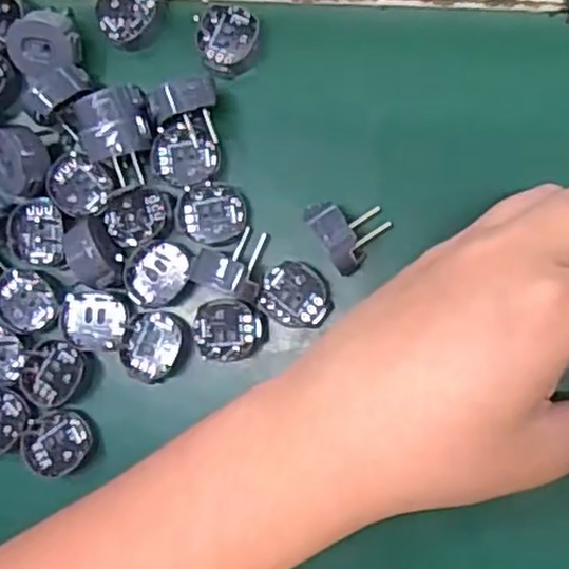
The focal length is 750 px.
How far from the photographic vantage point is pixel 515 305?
22.3 centimetres

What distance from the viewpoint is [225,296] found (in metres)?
0.30

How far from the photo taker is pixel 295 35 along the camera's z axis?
1.020 feet

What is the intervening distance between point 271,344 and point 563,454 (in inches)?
4.71

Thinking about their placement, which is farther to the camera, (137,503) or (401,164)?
(401,164)

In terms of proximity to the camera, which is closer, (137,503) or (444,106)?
(137,503)

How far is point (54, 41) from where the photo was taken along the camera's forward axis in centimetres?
30.8

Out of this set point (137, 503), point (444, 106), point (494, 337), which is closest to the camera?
point (494, 337)

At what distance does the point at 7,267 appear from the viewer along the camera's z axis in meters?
0.33

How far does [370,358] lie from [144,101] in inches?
5.65

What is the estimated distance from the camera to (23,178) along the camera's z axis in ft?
1.02

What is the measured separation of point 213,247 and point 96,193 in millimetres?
56

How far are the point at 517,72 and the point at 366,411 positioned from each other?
0.518ft

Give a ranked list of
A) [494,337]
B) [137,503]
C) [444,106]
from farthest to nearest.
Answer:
[444,106], [137,503], [494,337]

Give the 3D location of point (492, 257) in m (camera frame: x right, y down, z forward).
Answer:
(0.066, -0.009, 0.236)

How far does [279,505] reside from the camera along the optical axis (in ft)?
0.77

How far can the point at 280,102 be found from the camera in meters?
0.31

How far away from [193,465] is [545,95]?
0.20 m

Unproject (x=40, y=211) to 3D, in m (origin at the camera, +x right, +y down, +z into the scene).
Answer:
(-0.103, -0.031, 0.316)

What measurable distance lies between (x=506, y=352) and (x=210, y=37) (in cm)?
17.8

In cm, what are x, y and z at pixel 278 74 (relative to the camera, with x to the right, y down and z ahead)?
(-0.3, -8.9, 31.3)

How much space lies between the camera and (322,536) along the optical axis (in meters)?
0.24

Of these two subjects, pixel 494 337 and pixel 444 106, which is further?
pixel 444 106
